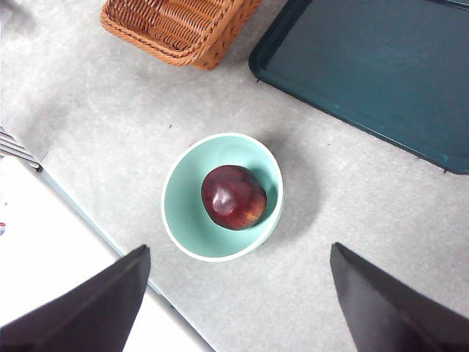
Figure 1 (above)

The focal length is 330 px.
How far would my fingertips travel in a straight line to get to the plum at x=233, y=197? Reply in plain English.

Distance from the claw tips to the plum at x=233, y=197 is estimated at 16.2 cm.

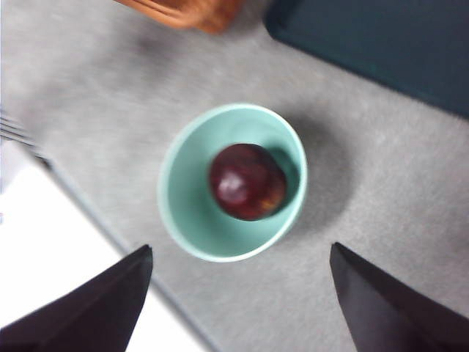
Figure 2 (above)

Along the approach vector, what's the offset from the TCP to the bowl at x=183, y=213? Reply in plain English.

Along the gripper's pointing direction, the bowl at x=183, y=213 lies ahead of the fingertips by 13.5 cm.

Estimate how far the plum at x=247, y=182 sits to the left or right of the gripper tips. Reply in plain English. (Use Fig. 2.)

The left/right gap between the gripper fingers and the plum at x=247, y=182 measures 0.5 cm right.

